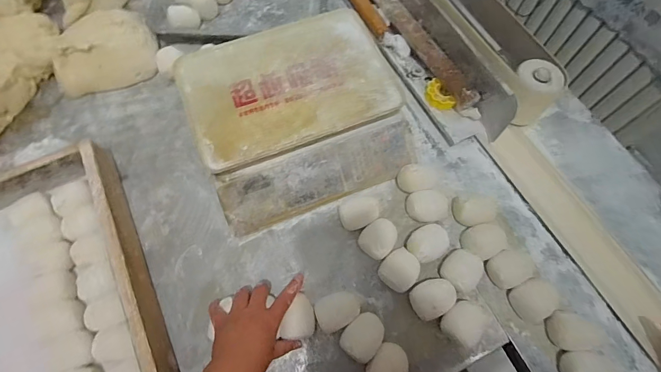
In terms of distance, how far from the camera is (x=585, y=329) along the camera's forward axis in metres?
0.522

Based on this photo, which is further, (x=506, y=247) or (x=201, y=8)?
(x=201, y=8)

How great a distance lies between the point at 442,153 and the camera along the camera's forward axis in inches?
25.79

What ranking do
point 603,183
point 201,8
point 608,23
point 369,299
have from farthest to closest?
point 608,23 > point 201,8 > point 603,183 > point 369,299

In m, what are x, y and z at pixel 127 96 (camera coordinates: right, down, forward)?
(-0.394, -0.175, 0.699)

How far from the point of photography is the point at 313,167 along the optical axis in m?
0.577

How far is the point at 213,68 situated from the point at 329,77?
19.5 centimetres

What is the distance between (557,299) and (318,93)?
19.13 inches

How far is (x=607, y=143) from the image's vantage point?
26.69 inches

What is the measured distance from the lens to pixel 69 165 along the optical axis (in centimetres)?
58.4

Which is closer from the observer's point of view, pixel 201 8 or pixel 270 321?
pixel 270 321

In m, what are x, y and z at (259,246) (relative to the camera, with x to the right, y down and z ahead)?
(-0.115, 0.098, 0.580)

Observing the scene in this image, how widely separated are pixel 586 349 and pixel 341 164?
17.51 inches

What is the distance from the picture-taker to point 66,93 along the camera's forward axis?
68.5 centimetres

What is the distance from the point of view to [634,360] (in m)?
0.515

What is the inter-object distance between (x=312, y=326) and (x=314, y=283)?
6.8 cm

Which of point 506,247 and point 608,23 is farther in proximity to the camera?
point 608,23

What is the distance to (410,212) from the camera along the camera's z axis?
590 mm

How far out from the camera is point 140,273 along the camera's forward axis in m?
0.525

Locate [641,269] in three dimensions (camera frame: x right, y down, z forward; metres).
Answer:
(0.485, 0.130, 0.562)

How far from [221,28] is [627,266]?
0.867 metres

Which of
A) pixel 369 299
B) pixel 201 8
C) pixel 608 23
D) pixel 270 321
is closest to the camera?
pixel 270 321

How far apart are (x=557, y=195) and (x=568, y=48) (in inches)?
40.78
